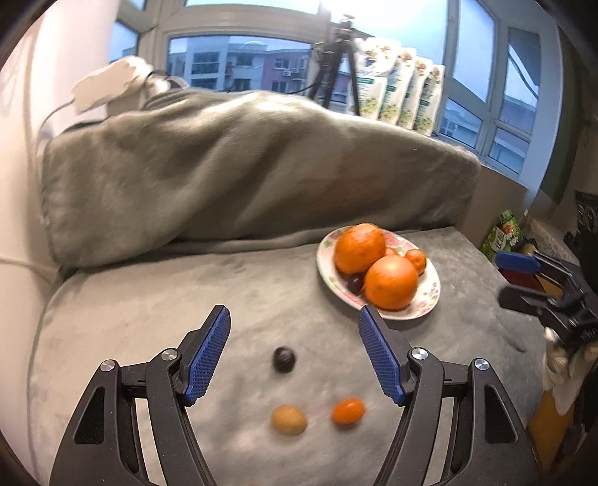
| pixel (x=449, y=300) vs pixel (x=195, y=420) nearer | Pixel (x=195, y=420). |
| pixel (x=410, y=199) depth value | 39.1 cm. |
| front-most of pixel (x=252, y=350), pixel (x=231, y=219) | Pixel (x=252, y=350). |
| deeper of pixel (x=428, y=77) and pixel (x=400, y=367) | Pixel (x=428, y=77). |
